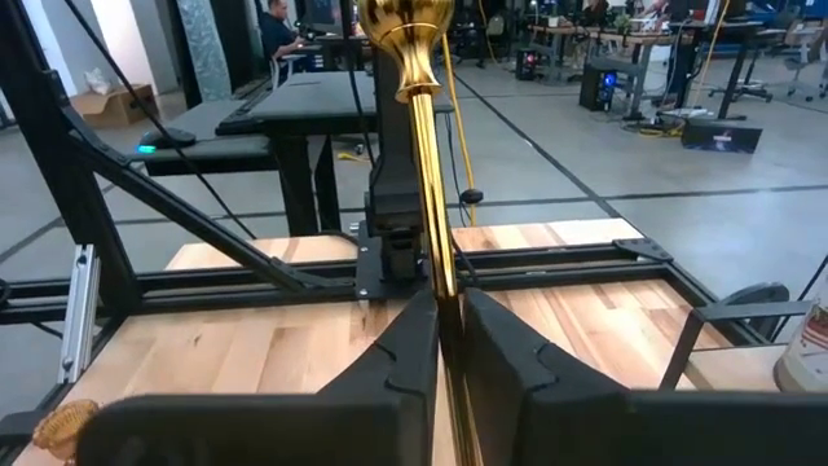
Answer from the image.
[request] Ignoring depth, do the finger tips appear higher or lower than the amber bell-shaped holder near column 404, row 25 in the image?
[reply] Lower
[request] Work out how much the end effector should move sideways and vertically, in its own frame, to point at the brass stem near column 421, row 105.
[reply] 0.8 cm left / 4.9 cm up
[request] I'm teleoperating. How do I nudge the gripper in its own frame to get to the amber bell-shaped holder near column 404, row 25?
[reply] 1.2 cm left / 6.8 cm up / 2.1 cm forward
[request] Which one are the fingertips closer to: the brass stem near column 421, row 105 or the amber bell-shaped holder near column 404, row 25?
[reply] The brass stem
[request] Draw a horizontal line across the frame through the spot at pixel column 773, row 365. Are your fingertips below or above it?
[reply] Above
